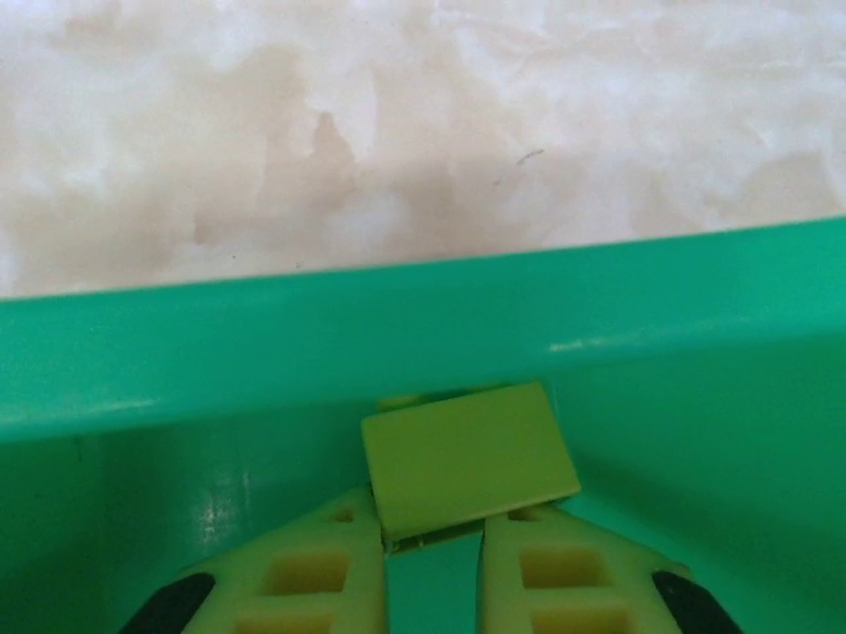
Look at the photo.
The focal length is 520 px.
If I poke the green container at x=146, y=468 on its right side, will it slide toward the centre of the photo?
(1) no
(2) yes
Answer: 1
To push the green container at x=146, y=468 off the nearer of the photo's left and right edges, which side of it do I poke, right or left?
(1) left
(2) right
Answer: 2
